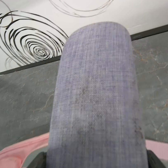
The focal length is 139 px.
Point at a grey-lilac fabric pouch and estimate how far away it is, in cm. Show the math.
Pixel: (96, 95)
Endpoints: (51, 113), (141, 113)
Span in the image = 141 - 51 = 90 px
Physical span ≈ 5.7 cm
Depth = focal length × physical span / span in the image = 139 × 5.7 / 90 = 8.8 cm
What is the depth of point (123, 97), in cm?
8.1
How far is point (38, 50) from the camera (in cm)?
55.8
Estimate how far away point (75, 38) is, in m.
0.11
